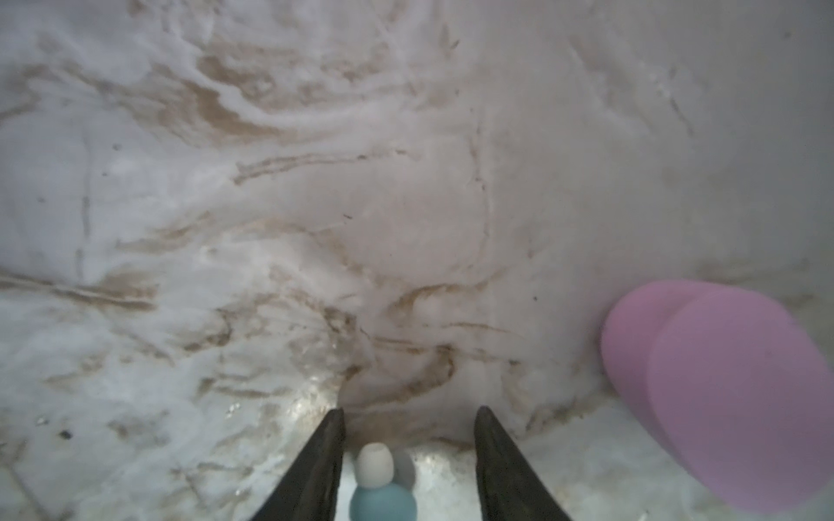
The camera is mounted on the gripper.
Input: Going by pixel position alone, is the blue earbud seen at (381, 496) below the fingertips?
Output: yes
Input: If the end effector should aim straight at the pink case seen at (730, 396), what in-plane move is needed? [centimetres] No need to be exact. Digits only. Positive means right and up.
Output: +8, +3
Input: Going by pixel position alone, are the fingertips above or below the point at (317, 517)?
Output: above
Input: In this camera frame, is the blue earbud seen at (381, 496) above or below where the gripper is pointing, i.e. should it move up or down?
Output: down
